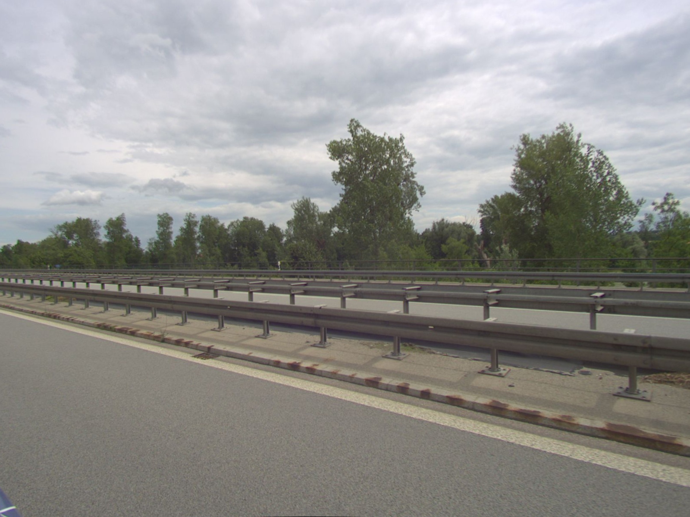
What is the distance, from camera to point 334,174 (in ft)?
199

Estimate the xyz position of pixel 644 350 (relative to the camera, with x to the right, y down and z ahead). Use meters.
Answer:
(2.71, 0.81, 4.12)

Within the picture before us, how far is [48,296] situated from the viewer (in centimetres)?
1537

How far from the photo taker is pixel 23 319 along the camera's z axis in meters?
11.6

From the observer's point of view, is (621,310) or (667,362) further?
(621,310)

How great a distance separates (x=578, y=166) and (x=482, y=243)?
1354cm

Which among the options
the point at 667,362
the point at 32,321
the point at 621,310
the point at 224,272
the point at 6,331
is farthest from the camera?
the point at 224,272

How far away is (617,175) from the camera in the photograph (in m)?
46.7

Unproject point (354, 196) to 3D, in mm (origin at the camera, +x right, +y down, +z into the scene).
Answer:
(1054, -6841, 48969)

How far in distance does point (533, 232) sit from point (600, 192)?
1396 cm

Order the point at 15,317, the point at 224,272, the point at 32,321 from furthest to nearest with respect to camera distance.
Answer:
the point at 224,272, the point at 15,317, the point at 32,321

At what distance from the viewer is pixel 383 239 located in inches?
2100

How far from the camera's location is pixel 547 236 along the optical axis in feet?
166

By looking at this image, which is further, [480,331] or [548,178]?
[548,178]

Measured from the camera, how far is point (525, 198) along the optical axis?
60.8m

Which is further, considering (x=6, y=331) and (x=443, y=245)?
(x=443, y=245)

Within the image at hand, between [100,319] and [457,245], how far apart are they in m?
72.5

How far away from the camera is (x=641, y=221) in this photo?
50.3 m

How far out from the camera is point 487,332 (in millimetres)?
4926

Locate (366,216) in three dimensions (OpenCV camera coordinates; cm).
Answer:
(252, -497, 5176)

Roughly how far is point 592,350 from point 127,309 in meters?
11.2

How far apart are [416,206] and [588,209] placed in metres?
20.1

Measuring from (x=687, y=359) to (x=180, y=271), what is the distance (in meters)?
35.0
